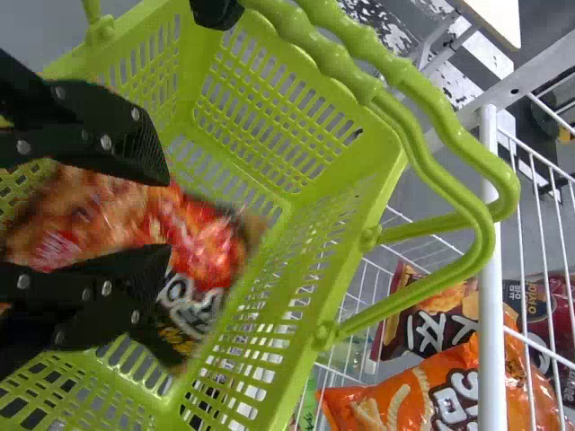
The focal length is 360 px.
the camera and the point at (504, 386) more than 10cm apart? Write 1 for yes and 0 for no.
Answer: 1
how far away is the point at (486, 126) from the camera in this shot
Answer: 26.3cm
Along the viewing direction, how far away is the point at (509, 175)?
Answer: 14.8cm
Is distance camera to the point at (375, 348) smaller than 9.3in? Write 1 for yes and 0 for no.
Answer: 0
